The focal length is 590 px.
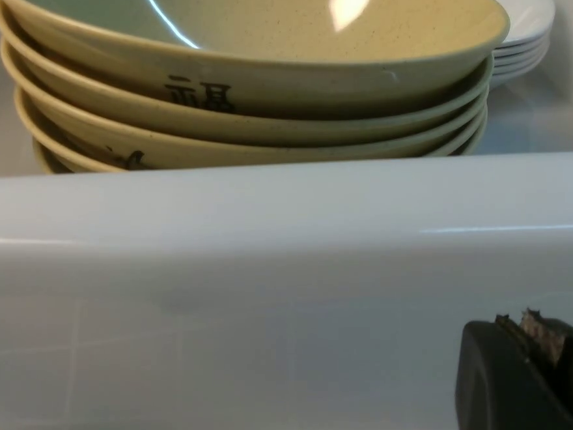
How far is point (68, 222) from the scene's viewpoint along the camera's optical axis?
137 mm

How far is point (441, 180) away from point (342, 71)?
61 millimetres

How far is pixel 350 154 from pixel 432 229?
0.262 ft

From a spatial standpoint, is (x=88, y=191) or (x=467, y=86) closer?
(x=88, y=191)

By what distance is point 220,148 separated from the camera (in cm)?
19.7

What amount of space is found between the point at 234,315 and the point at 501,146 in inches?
12.60

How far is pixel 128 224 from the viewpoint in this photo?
0.136 meters

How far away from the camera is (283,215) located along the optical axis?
0.134 meters

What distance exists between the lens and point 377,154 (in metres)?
0.209

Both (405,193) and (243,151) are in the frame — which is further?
(243,151)

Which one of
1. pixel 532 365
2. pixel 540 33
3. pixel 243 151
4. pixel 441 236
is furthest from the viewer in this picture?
pixel 540 33

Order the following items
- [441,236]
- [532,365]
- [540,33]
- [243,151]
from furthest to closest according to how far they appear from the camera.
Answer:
[540,33], [243,151], [441,236], [532,365]

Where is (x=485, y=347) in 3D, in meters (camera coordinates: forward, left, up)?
(0.104, -0.035, -0.023)

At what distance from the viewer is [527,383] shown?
0.093m

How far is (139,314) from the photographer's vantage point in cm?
15.2

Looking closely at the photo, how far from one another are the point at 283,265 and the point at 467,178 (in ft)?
0.158

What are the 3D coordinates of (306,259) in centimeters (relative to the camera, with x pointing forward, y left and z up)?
(13.3, -0.5, -1.0)

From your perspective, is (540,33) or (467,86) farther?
(540,33)

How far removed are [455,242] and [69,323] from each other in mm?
101

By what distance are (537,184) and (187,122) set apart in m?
0.111

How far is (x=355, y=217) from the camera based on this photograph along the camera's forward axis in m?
0.133

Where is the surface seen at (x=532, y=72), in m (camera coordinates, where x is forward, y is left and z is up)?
(0.498, -0.207, 0.120)

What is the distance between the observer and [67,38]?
7.70 inches
